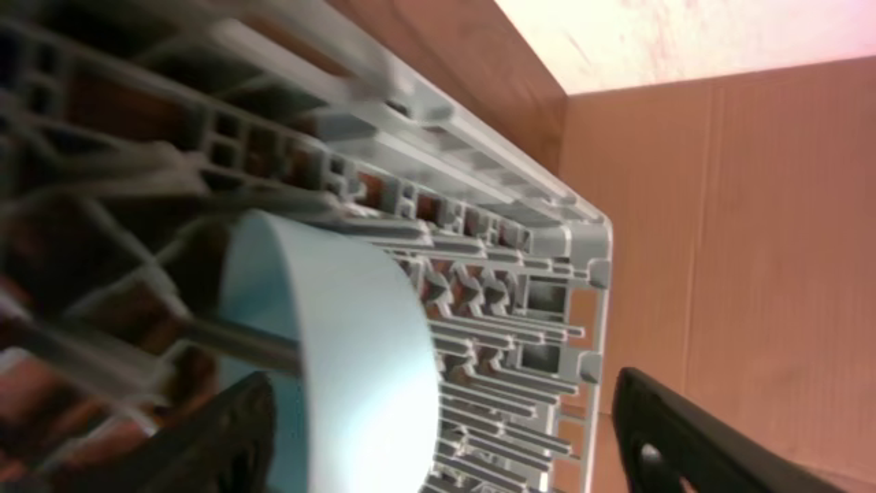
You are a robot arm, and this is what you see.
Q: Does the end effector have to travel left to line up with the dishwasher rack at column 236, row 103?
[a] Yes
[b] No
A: [a]
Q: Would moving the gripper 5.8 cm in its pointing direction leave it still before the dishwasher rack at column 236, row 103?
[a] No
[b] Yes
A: [b]
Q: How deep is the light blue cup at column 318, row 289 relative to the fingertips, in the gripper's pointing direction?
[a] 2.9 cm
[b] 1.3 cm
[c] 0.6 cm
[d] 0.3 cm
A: [a]
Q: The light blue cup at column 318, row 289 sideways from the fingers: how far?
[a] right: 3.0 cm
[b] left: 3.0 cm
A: [b]
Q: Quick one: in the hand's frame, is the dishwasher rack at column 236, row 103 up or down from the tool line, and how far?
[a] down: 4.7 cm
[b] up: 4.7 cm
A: [b]
